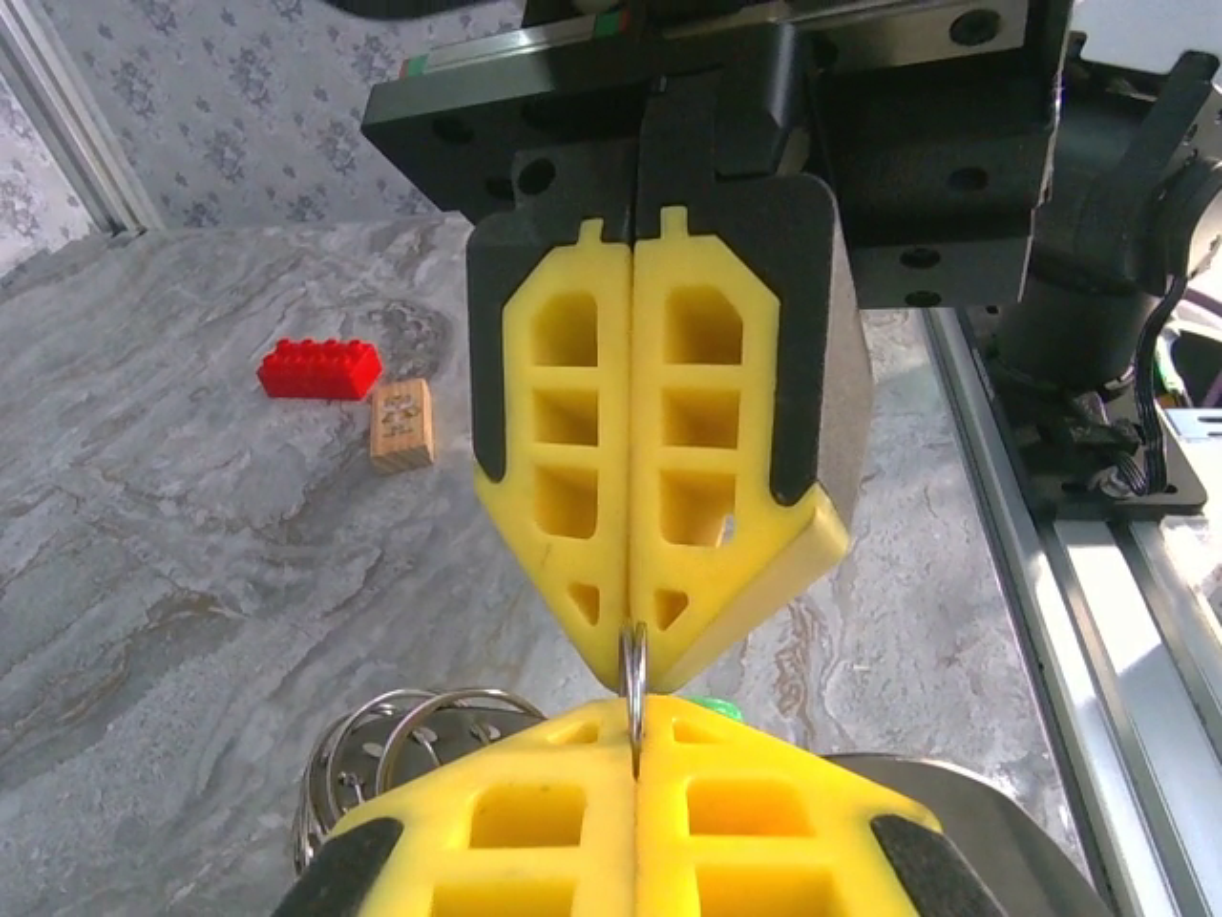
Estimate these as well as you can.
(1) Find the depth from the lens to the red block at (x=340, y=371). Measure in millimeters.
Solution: ~432 mm
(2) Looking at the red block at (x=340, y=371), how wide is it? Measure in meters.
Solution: ~0.033 m
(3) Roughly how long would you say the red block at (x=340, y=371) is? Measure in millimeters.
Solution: ~71 mm
